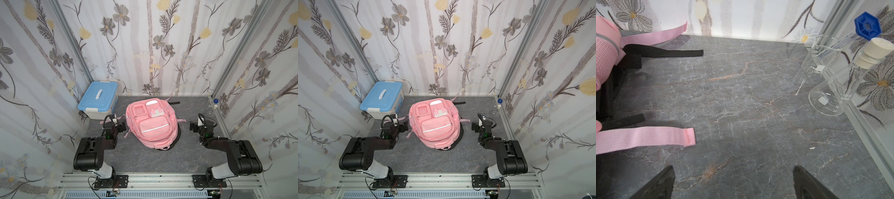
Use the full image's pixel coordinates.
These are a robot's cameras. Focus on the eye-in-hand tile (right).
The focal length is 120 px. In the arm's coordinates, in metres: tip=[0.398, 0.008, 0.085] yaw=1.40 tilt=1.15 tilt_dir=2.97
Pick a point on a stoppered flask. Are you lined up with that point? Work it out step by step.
Stoppered flask: pixel (831, 96)
Spot straight below the gripper: (731, 187)
Error right in the image: about 0.204 m
Error up in the image: about 0.151 m
Image right, in the arm's axes = (cos(yaw), sin(yaw)) = (cos(1.40), sin(1.40)) = (0.170, 0.985)
Image up, in the arm's axes = (-sin(yaw), cos(yaw)) = (-0.985, 0.170)
Move = error right * image right + error up * image up = 0.204 * (0.170, 0.985) + 0.151 * (-0.985, 0.170) = (-0.114, 0.227) m
Goal = tip + move = (0.398, 0.008) + (-0.114, 0.227) = (0.284, 0.235) m
Distance to move = sqrt((-0.114)^2 + 0.227^2) = 0.254 m
Lined up (within 0.02 m)? 0.254 >= 0.02, so no
